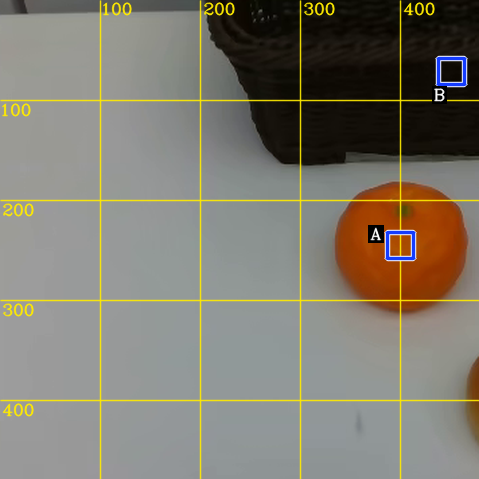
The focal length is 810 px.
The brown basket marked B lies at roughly 44.3 centimetres from the camera.
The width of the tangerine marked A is 6.7 centimetres.
